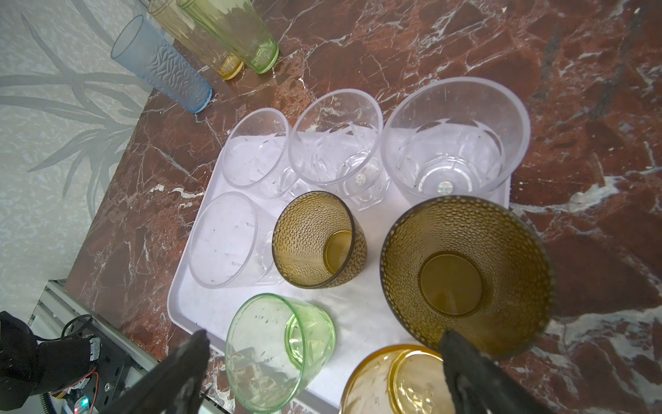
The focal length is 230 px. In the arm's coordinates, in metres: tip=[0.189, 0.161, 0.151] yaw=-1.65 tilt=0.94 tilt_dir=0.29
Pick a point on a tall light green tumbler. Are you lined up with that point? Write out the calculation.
Tall light green tumbler: pixel (231, 19)
Spot straight below the gripper: (389, 323)
Offset right in the image ≈ -0.161 m
Offset up in the image ≈ 0.377 m
Image right, in the arm's axes = (cos(yaw), sin(yaw)) = (cos(-1.65), sin(-1.65)) = (-0.079, -0.997)
Image up, in the arm's axes = (-sin(yaw), cos(yaw)) = (0.997, -0.079)
Move = offset right × image right + offset up × image up = -0.161 × (-0.079, -0.997) + 0.377 × (0.997, -0.079) = (0.389, 0.131) m
Target = tip + move = (0.189, 0.161) + (0.389, 0.131) = (0.578, 0.292) m
Length of the move = √(0.389² + 0.131²) = 0.410 m
Lined up (within 0.02 m)? 0.410 ≥ 0.02, so no
